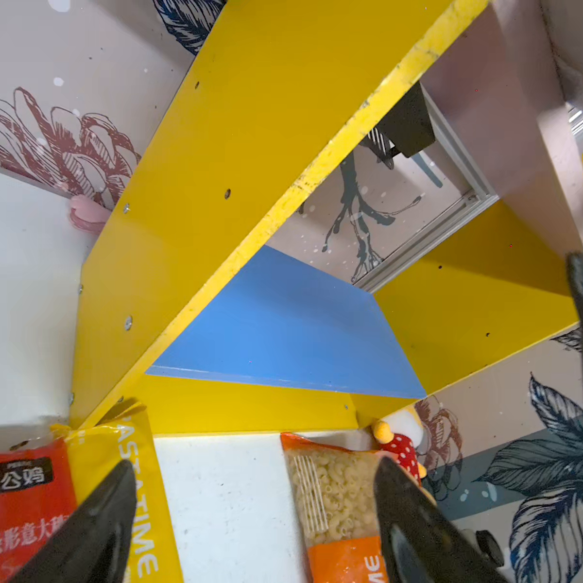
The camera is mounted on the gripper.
Q: If the red spaghetti pack near x=8, y=503 were turned to face the yellow pack near x=117, y=440, would it be facing to the right or left in the photo?
A: Right
Q: If this photo were flipped vertically, would the yellow pack near x=117, y=440 appear on the right or left side of the gripper?
A: Left
Q: After a horizontal flip (left swapped with right), which half of the image would the red spaghetti pack near x=8, y=503 be in, right or left?
A: Right
